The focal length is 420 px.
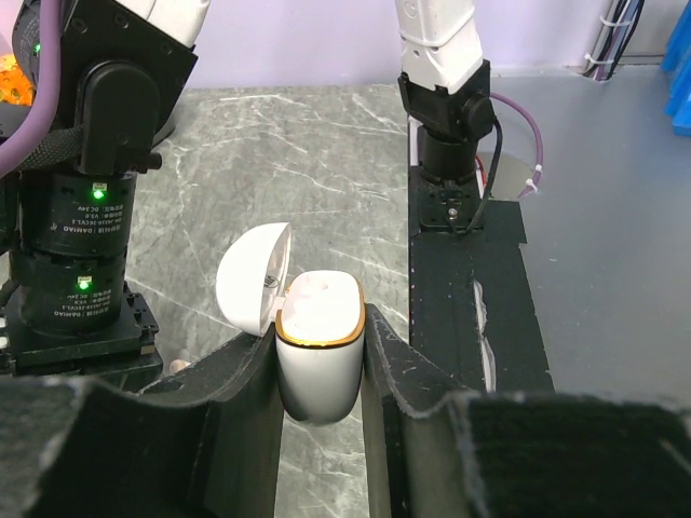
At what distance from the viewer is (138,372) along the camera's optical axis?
0.284m

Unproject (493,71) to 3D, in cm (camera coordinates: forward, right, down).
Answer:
(69.0, 24.7, -31.3)

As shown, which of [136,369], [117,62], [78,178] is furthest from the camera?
[136,369]

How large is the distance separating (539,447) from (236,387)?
58 mm

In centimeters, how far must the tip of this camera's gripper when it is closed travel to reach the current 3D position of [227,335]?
28.1

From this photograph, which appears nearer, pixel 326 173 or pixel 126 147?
pixel 126 147

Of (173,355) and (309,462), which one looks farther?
(173,355)

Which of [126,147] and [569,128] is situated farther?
[569,128]

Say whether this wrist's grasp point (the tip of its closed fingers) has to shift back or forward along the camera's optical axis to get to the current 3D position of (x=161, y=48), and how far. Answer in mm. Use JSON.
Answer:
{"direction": "forward", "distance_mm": 53}

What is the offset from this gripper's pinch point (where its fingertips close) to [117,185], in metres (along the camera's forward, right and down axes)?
(0.082, -0.119, -0.060)

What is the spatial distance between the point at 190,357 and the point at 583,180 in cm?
48.4

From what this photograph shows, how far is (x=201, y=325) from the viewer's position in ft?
1.356

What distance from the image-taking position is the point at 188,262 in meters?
0.468

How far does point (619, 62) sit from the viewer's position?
2.192 ft

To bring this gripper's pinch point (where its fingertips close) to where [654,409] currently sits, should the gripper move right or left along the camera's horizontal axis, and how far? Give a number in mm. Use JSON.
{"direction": "right", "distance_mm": 31}

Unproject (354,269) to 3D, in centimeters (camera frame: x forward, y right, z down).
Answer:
(44.5, 1.1, 0.8)

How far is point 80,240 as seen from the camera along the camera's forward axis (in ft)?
0.759

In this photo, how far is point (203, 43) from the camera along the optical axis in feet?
2.345

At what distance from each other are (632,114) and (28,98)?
841 millimetres

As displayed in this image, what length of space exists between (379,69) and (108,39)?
1.995 ft

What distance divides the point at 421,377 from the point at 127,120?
0.629 feet

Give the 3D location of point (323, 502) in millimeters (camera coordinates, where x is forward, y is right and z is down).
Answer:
(306, -15, 176)

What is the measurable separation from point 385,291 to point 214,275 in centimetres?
18.4

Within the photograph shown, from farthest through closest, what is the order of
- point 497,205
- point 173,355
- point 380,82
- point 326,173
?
point 380,82, point 326,173, point 497,205, point 173,355

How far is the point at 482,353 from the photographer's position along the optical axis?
0.370 meters

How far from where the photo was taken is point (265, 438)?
10.0cm

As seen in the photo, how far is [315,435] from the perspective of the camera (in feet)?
1.106
